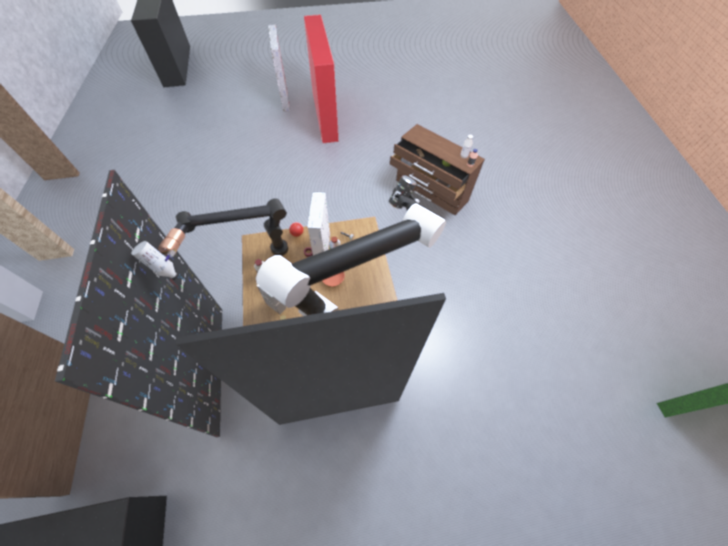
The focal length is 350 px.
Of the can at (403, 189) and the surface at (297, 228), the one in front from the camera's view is the can at (403, 189).
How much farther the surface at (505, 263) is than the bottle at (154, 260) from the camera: 1.3 meters.
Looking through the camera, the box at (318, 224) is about 1.5 meters away.
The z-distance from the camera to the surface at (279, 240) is 1.7 meters.
